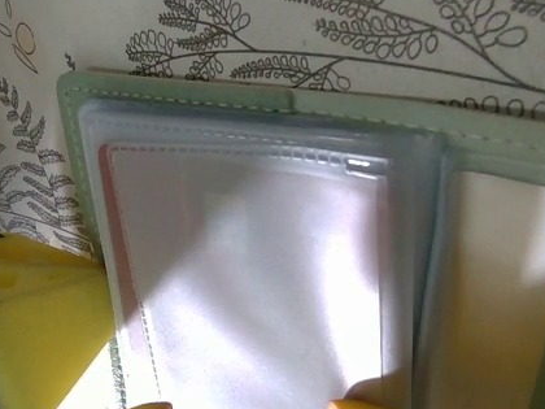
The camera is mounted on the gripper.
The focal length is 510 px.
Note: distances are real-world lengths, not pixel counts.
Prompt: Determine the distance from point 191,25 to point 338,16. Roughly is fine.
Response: 0.03 m

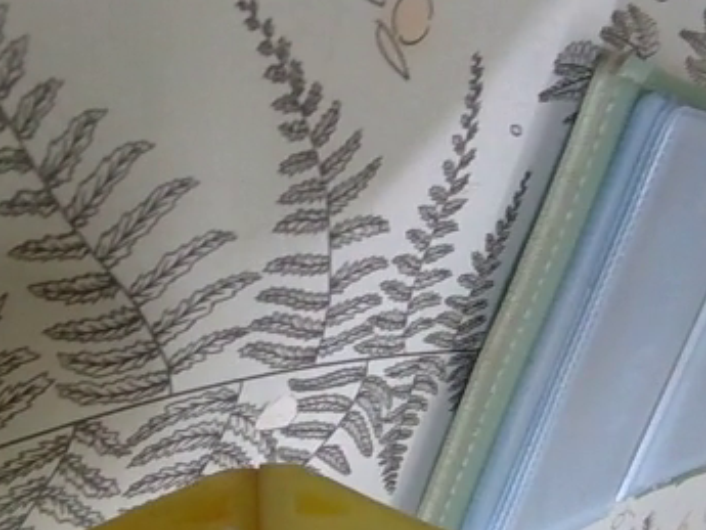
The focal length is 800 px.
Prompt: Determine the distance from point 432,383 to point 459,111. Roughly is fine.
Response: 0.05 m

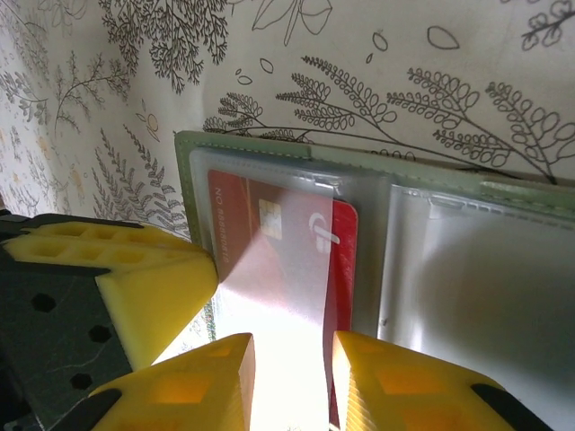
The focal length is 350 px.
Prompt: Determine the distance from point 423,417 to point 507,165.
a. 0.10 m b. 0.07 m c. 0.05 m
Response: c

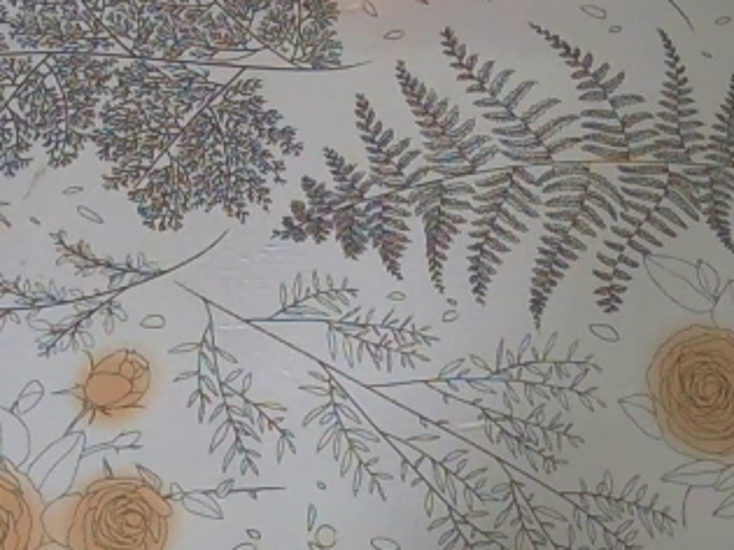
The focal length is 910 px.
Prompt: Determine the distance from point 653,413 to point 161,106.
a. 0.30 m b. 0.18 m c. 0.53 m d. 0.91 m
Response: b

